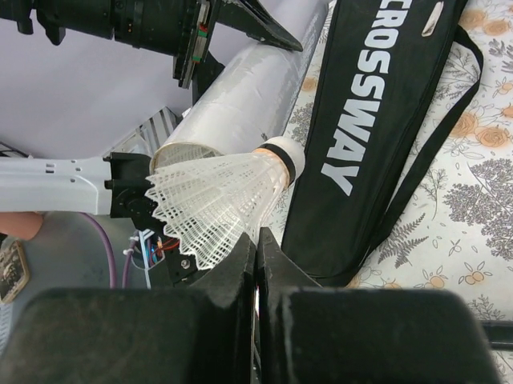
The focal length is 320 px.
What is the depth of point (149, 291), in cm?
3.4
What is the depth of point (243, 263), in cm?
9.9
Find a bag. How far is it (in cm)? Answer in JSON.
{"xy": [389, 46], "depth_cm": 46.5}
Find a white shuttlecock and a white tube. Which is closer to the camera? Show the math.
White shuttlecock: pixel (214, 199), depth ≈ 15.7 cm
White tube: pixel (246, 107), depth ≈ 20.7 cm
Comparison: 15.7 < 20.7
Answer: white shuttlecock
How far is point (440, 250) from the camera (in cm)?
33.1
